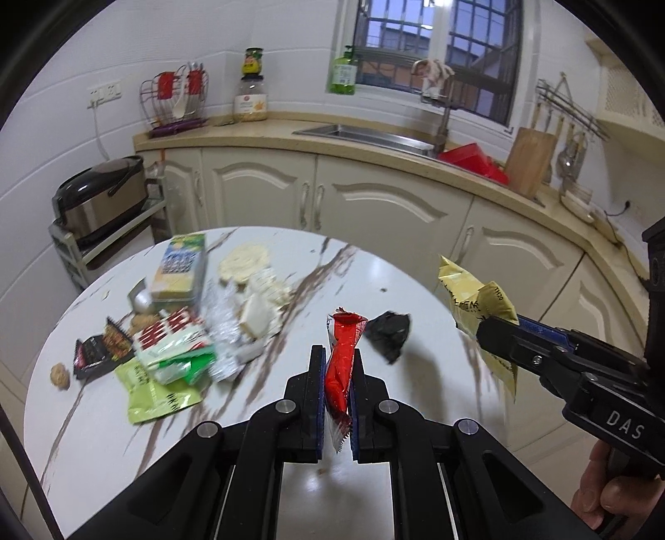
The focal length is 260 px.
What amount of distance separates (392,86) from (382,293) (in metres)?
1.164

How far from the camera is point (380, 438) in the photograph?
0.225 ft

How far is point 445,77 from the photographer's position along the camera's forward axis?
27.82 inches

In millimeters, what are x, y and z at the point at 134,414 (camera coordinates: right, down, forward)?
(-191, 113, 185)

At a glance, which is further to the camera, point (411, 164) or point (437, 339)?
point (411, 164)

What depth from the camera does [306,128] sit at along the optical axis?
87.9 centimetres

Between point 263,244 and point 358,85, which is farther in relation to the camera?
point 358,85

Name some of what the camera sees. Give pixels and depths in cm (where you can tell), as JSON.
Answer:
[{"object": "round table", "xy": [104, 415]}, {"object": "upright red wrapper", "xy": [342, 365], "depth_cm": 10.7}]

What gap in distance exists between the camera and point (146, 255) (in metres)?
0.374

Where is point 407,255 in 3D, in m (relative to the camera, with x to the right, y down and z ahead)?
(0.226, -0.129, 0.829)

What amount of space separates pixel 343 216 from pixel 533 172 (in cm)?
63.9

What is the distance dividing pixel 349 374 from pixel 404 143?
1.119 metres

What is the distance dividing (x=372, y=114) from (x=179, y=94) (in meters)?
0.879

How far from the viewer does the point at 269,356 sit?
27.3 cm

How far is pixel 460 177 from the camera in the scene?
0.614m

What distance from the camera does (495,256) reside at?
730 millimetres

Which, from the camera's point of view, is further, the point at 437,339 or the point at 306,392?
the point at 437,339

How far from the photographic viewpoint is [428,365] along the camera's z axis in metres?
0.285
